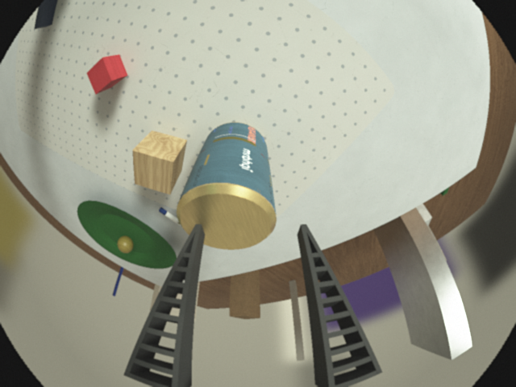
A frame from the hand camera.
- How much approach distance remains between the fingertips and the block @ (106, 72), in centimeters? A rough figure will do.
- Approx. 8 cm.
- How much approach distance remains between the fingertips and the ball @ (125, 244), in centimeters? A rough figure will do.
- Approx. 8 cm.
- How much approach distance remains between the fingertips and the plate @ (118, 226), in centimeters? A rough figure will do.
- Approx. 11 cm.
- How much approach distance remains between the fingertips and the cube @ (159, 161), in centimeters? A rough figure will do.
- Approx. 6 cm.
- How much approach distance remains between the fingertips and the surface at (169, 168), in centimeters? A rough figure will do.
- Approx. 6 cm.
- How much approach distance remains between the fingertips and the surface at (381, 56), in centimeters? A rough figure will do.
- Approx. 11 cm.
